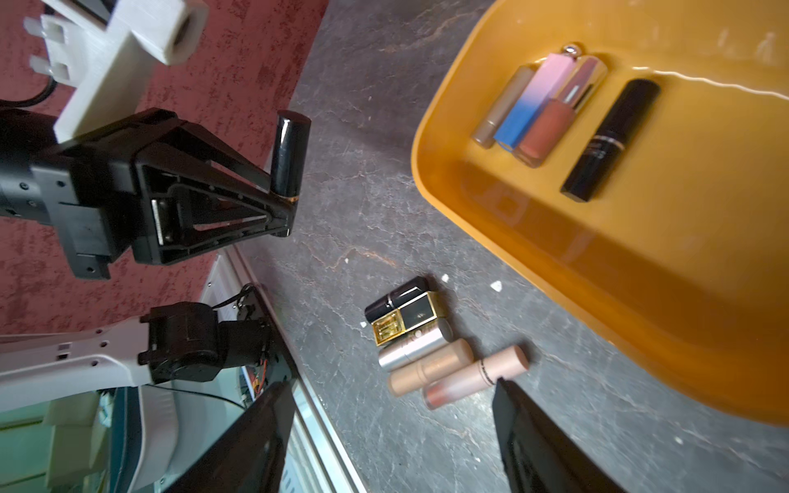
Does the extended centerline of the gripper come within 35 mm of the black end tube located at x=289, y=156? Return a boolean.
false
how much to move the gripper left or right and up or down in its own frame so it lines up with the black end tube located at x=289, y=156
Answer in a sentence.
It's 63 mm to the left and 55 mm up.
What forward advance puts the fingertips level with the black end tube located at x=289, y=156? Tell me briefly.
112 mm in the pointing direction.
